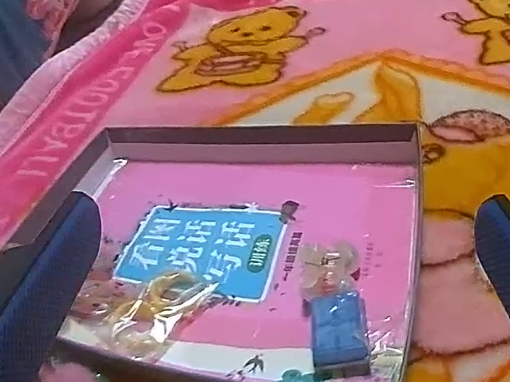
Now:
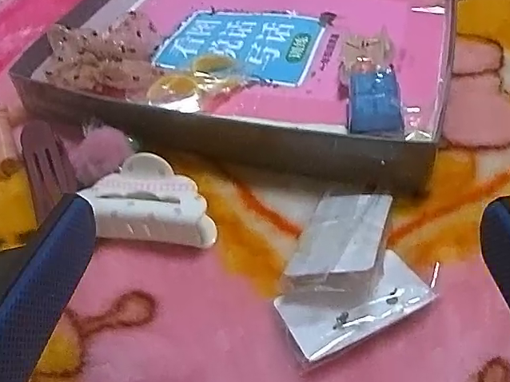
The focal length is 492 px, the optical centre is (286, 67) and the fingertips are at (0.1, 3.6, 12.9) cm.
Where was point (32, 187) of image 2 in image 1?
out of view
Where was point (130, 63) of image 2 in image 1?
[90, 286]
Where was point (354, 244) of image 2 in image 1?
out of view
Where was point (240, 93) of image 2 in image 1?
[202, 314]
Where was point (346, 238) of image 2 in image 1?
out of view
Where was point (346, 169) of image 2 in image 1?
out of view
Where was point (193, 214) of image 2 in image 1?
out of view
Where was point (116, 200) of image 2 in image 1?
out of view
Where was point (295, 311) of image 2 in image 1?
out of view
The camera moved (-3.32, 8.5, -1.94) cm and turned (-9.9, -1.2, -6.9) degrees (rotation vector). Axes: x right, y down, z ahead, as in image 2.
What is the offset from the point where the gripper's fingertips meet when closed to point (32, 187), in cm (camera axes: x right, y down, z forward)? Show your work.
In image 1: out of view, so can't triangulate
Depth ≈ 27.2 cm
Right of the camera ≈ -15.9 cm
Down from the camera ≈ 7.5 cm
From the fingertips = (right, down, depth) - fingertips = (-15.9, 7.5, 27.2) - (0.1, 3.6, 12.9) = (-16.0, 3.9, 14.3) cm
Between the fingers? no
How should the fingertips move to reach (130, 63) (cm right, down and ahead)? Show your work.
In image 1: (90, 286)
Lens distortion: too large to triangulate
Depth ≈ 34.1 cm
Right of the camera ≈ -11.2 cm
Down from the camera ≈ -0.3 cm
From the fingertips = (right, down, depth) - fingertips = (-11.2, -0.3, 34.1) - (0.1, 3.6, 12.9) = (-11.3, -3.9, 21.2) cm
Between the fingers? no
